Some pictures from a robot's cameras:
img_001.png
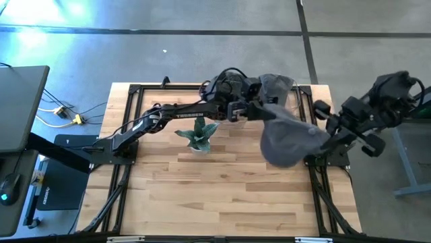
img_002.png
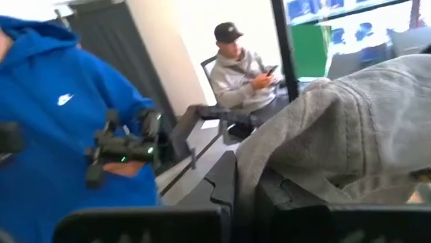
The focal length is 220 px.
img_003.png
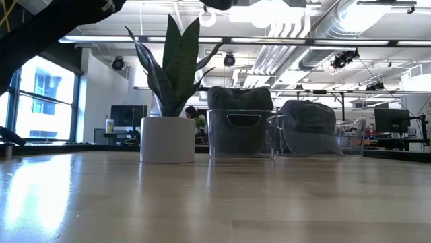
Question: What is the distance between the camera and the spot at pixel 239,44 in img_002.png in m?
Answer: The depth is 1.703 m.

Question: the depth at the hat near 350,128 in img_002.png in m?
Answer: 0.105 m.

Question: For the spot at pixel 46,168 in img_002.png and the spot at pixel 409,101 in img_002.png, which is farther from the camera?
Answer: The spot at pixel 46,168 in img_002.png is further away.

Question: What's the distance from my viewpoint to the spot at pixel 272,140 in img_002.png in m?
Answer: It's about 0.088 m away.

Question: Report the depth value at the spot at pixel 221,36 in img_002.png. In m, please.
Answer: Close to 1.631 m.

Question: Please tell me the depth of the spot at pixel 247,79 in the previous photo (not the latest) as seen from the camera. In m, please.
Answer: 1.733 m from the camera.

